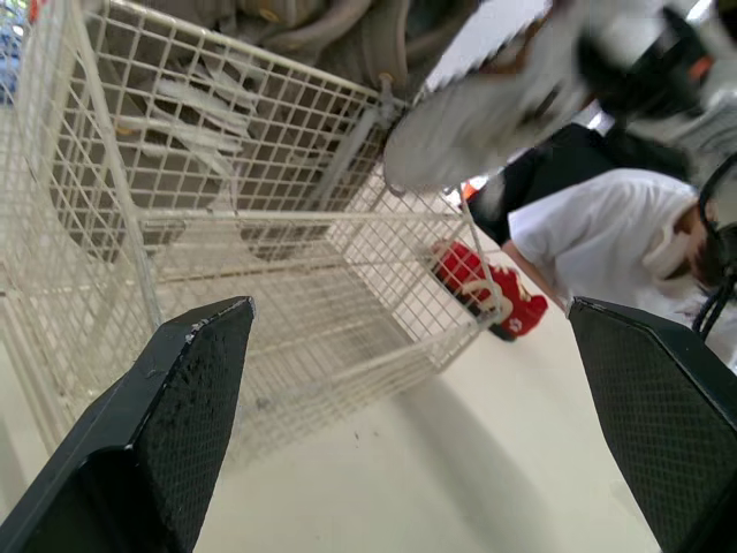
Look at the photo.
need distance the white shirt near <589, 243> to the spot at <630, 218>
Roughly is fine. ~9 cm
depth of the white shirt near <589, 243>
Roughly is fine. ~96 cm
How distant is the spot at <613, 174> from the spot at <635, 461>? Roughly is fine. ~101 cm
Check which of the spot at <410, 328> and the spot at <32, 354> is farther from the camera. the spot at <410, 328>
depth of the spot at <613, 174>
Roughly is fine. ~94 cm
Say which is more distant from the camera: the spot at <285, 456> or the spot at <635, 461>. the spot at <285, 456>
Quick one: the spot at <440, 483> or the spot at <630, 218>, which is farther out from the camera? the spot at <630, 218>
